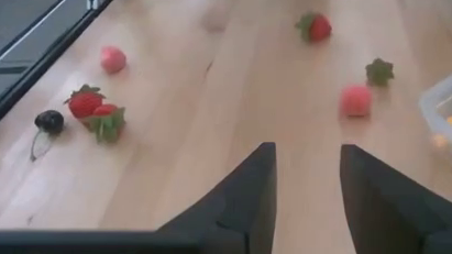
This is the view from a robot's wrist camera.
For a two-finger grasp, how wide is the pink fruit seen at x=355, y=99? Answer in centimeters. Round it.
Approximately 3 centimeters.
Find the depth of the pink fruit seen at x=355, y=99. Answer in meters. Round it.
Estimated at 0.33 meters.
